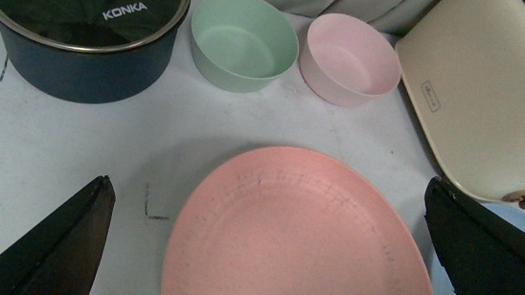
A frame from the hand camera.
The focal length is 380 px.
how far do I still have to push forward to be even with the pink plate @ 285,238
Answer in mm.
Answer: 148 mm from the fingertips.
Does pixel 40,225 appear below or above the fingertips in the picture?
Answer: Pixel 40,225 appears below the fingertips in the picture.
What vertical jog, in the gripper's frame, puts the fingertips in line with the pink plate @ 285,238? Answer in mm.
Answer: You'd move 199 mm down.
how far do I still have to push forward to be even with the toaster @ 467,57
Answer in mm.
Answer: 296 mm from the fingertips.
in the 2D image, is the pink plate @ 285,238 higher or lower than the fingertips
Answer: The pink plate @ 285,238 is lower in the 2D image.
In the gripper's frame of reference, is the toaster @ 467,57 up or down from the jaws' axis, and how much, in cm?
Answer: Move the gripper 9.5 cm down.
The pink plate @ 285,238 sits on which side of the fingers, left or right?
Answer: From what I can see, right.
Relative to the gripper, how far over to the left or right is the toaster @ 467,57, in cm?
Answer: Should be 24.8 cm right.
